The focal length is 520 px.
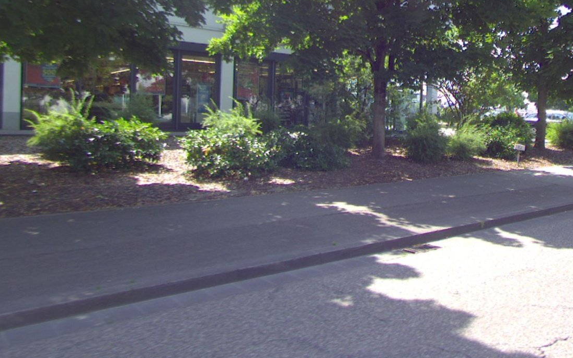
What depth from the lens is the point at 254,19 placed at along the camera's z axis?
38.4 feet

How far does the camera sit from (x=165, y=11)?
27.5ft

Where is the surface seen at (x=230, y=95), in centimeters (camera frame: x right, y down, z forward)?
(-194, -281, 1837)

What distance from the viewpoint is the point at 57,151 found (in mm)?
10244

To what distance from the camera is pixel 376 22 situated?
10.7m

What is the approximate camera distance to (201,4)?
10.5 meters

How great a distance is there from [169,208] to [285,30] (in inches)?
165

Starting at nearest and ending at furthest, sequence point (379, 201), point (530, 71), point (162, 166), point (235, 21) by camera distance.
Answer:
point (379, 201) → point (162, 166) → point (235, 21) → point (530, 71)

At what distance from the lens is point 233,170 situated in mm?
10195

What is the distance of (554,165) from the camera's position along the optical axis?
1392 centimetres

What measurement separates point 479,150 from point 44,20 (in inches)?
487

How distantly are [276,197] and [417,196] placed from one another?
2.45 m

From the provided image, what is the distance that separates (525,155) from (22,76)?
586 inches

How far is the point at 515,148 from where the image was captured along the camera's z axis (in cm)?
1516

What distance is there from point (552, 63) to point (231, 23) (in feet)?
34.0

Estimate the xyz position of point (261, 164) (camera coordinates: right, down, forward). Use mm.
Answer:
(-480, -287, 10333)

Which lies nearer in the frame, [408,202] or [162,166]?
[408,202]

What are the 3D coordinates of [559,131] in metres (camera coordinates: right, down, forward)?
(9.99, -1.63, 17.98)

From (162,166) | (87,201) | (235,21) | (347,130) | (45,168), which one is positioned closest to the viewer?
(87,201)

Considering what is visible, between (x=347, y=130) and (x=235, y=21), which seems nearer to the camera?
(x=235, y=21)

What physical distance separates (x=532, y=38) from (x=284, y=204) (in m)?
12.1

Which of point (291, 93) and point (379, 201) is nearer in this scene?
point (379, 201)

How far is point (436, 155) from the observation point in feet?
43.7
